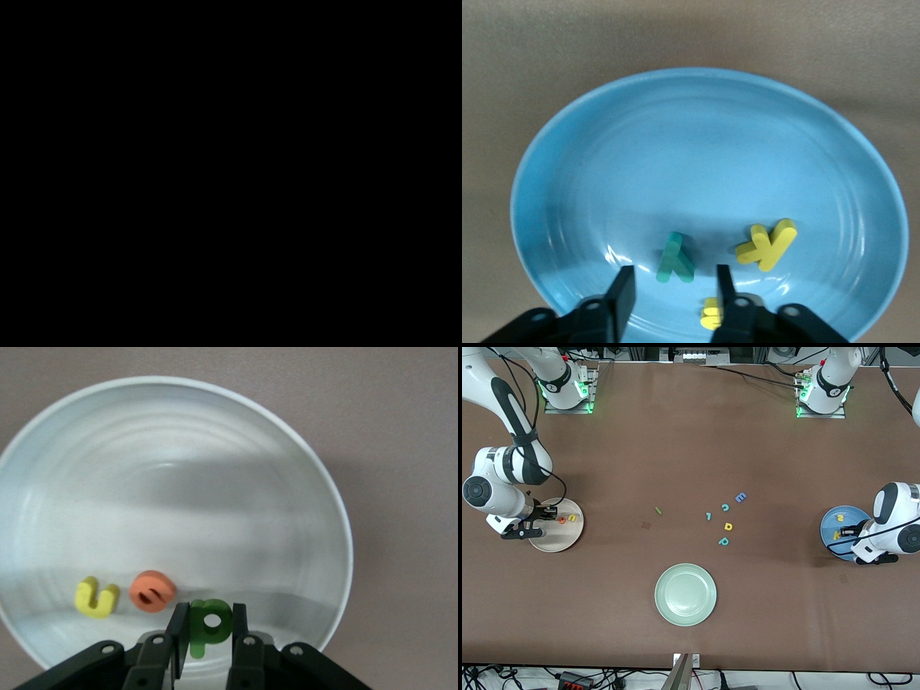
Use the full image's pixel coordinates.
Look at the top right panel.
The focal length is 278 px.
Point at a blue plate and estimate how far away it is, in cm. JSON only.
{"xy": [677, 158], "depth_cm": 13.9}
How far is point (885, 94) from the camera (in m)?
0.12
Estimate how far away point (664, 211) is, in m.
0.15
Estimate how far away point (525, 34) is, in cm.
12.5
